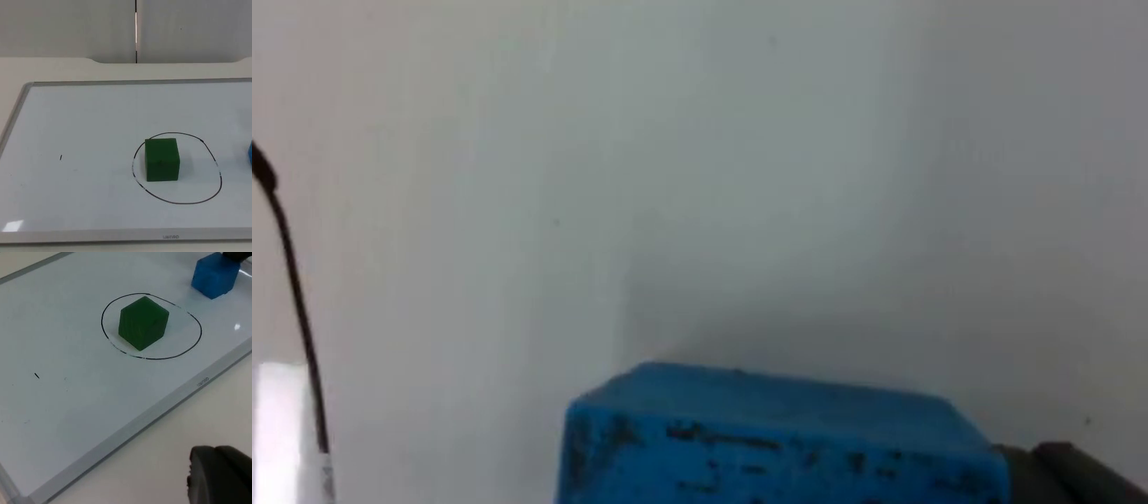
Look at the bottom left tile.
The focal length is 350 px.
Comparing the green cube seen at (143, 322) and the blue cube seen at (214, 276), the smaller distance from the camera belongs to the green cube.
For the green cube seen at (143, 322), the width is 2.9 in.
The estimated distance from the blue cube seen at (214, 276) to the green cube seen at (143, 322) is 6.8 in.
